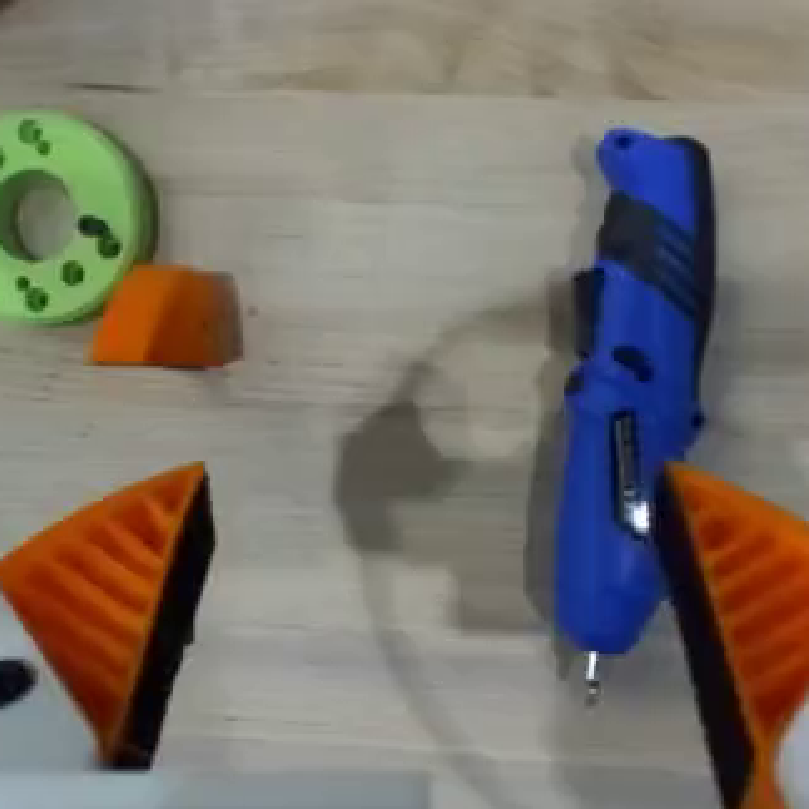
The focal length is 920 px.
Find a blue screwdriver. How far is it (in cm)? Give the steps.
Pixel: (629, 404)
Opposite edges: (611, 653), (657, 139)
Size in the image = √((657 - 611)² + (653 - 139)²) = 516 px
Actual size ≈ 19.7 cm
Distance = focal length × actual size / size in the image = 920 × 19.7 / 516 = 35.1 cm
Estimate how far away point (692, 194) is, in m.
0.346
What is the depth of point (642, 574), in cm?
34.8
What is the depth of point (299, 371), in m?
0.396
